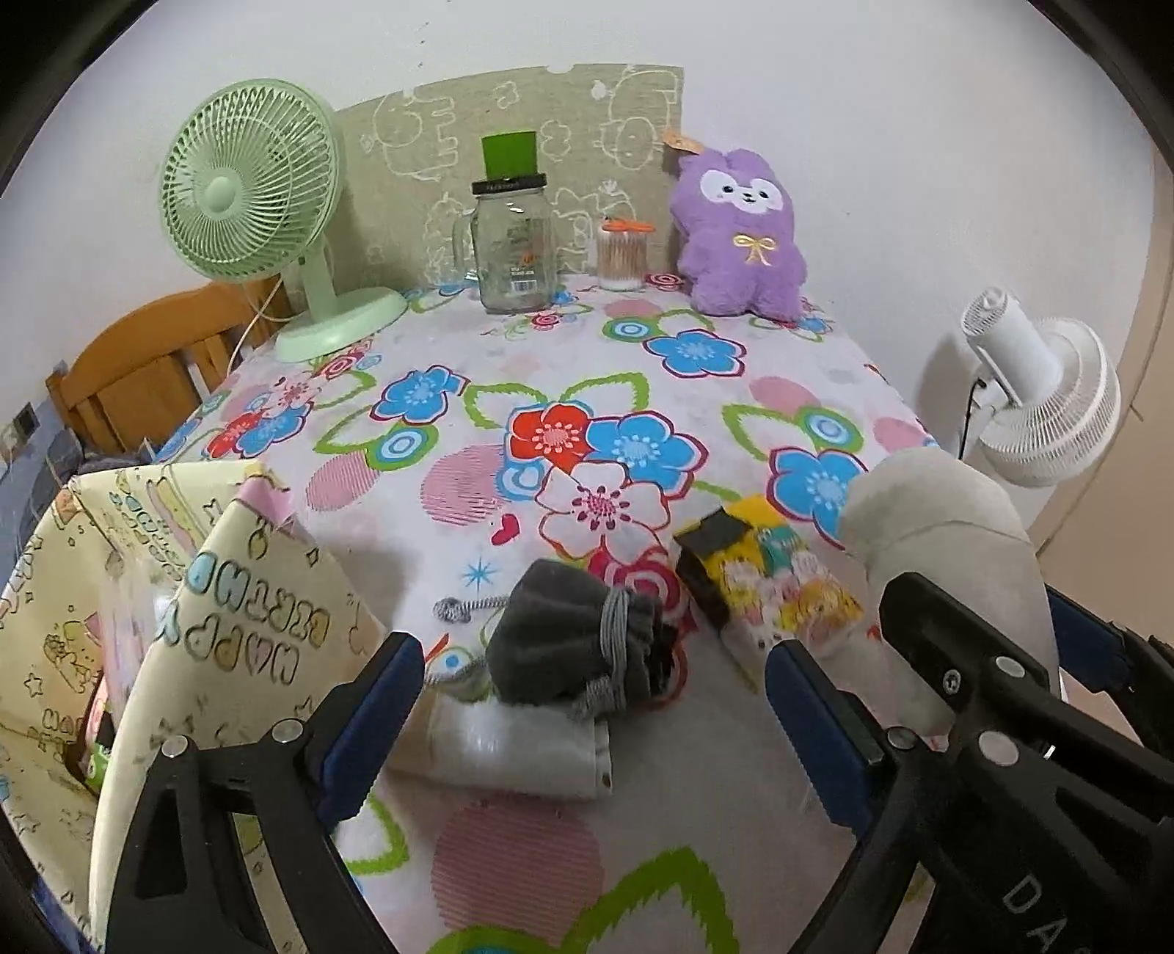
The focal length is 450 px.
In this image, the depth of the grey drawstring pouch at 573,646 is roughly 13 centimetres.
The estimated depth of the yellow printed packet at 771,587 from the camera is 16 centimetres.
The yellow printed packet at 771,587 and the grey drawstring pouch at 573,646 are 8 centimetres apart.
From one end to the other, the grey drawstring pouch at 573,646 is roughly 6 centimetres.
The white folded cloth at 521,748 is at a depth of 13 centimetres.
